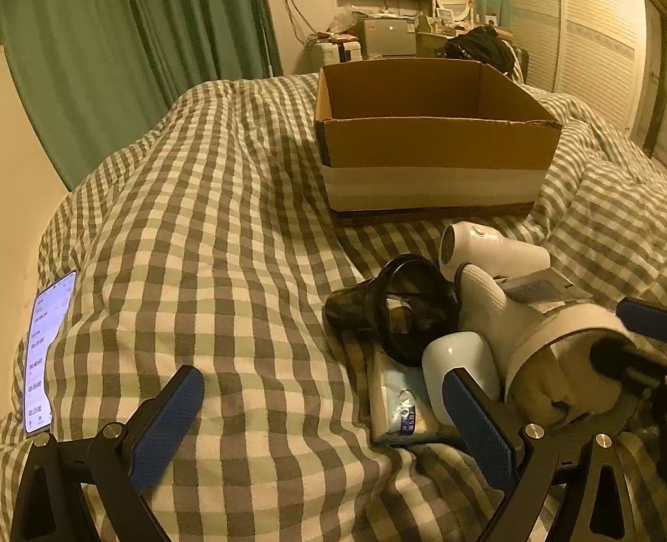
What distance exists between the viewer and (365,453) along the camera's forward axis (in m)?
0.109

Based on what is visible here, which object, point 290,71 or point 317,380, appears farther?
point 290,71

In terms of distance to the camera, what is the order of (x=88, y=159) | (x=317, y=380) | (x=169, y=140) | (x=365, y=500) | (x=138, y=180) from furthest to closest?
(x=88, y=159) → (x=169, y=140) → (x=138, y=180) → (x=317, y=380) → (x=365, y=500)

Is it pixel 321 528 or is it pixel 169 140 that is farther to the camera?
pixel 169 140

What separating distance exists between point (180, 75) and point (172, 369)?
7.894 ft

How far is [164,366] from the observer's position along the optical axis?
0.101 metres

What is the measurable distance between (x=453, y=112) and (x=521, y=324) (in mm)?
334

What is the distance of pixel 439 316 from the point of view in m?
0.165

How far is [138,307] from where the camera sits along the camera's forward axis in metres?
0.115

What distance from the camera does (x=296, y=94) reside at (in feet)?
1.407

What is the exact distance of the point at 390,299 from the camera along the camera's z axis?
0.510ft

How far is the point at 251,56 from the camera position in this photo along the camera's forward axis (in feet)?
5.755

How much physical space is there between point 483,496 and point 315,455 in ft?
0.276

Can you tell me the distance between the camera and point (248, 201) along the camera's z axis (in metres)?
0.233

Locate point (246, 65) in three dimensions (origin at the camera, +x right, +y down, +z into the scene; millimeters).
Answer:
(-664, -1640, 1812)

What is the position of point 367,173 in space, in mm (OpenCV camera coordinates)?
(27, -78, 225)

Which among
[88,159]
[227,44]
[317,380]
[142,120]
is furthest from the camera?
[227,44]

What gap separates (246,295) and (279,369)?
0.142 feet

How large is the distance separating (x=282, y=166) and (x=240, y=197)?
10.3 centimetres

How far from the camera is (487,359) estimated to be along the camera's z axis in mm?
136

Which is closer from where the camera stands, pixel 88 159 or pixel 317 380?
pixel 317 380

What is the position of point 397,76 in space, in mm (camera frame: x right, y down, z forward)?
(84, -249, 305)

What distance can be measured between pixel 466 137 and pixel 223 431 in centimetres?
23.9
